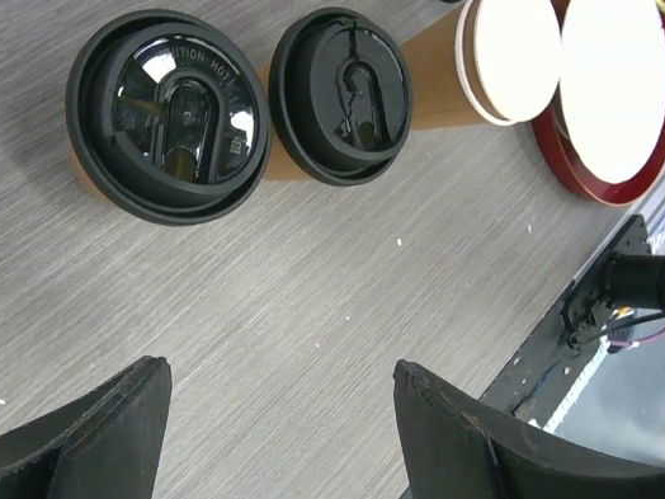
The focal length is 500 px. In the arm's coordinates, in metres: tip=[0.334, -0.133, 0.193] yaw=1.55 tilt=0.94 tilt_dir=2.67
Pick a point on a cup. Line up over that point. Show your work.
Cup: pixel (486, 64)
Going straight down, the gripper lands at: (130, 320)
Offset right in the image ≈ 0.188 m
Offset up in the image ≈ 0.155 m
Image right, in the arm's axes = (cos(yaw), sin(yaw)) = (cos(1.55), sin(1.55)) = (0.021, 1.000)
Image up, in the arm's axes = (-sin(yaw), cos(yaw)) = (-1.000, 0.021)
Move = offset right × image right + offset up × image up = 0.188 × (0.021, 1.000) + 0.155 × (-1.000, 0.021) = (-0.151, 0.191) m
Target = tip + move = (0.334, -0.133) + (-0.151, 0.191) = (0.183, 0.058) m
Distance to move = √((-0.151)² + 0.191²) = 0.243 m
Already lined up (within 0.02 m)? 0.243 ≥ 0.02, so no
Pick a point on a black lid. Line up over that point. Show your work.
Black lid: pixel (168, 104)
Going straight down, the gripper lands at: (130, 320)
Offset right in the image ≈ -0.010 m, ignoring height (the point only appears right of the landing spot because of the viewpoint)
Offset up in the image ≈ 0.096 m
Image right, in the arm's axes = (cos(yaw), sin(yaw)) = (cos(1.55), sin(1.55)) = (0.021, 1.000)
Image up, in the arm's axes = (-sin(yaw), cos(yaw)) = (-1.000, 0.021)
Move = offset right × image right + offset up × image up = -0.010 × (0.021, 1.000) + 0.096 × (-1.000, 0.021) = (-0.096, -0.008) m
Target = tip + move = (0.334, -0.133) + (-0.096, -0.008) = (0.238, -0.141) m
Distance to move = √((-0.096)² + (-0.008)²) = 0.096 m
Already lined up (within 0.02 m)? 0.096 ≥ 0.02, so no
